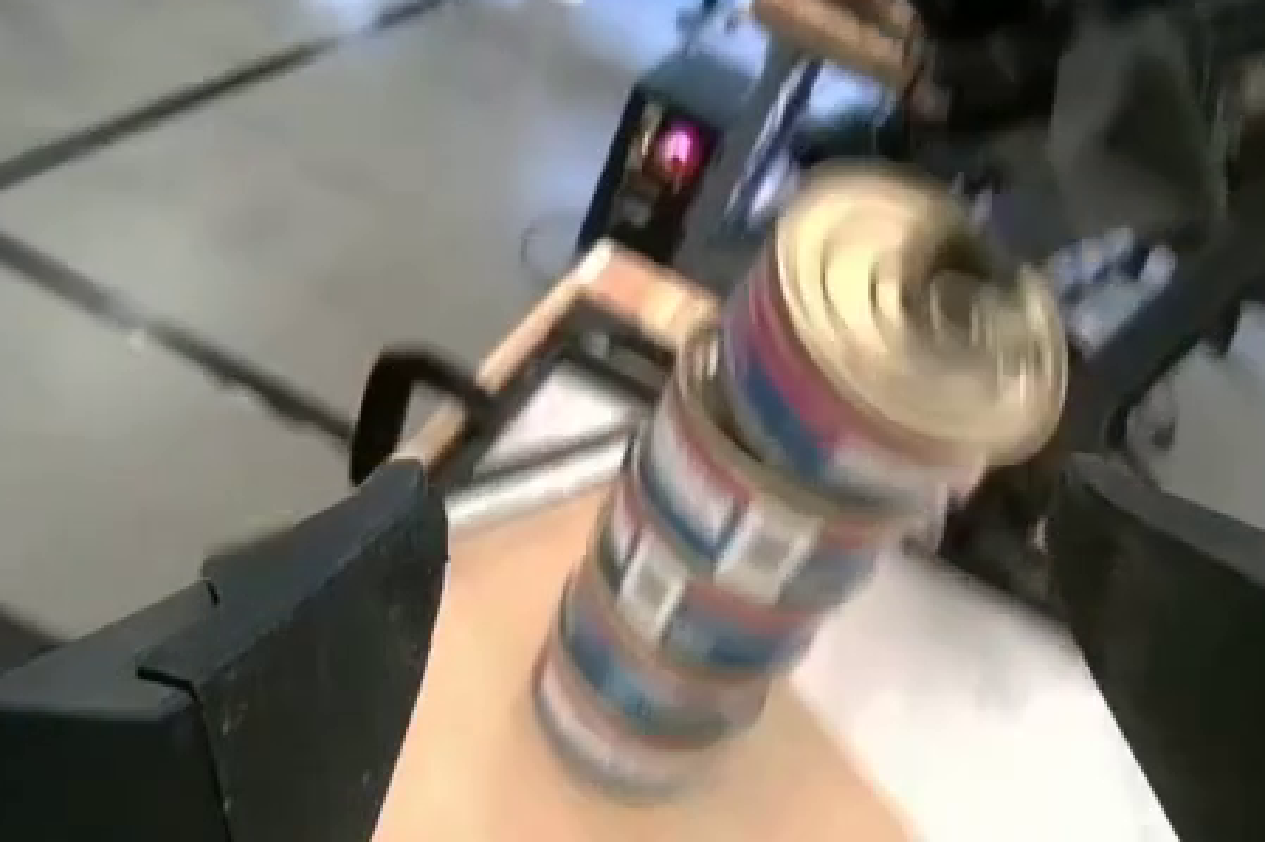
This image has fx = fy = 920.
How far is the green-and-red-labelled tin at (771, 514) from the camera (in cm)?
25.6
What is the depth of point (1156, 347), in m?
0.60
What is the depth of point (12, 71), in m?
1.97
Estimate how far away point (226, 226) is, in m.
1.85
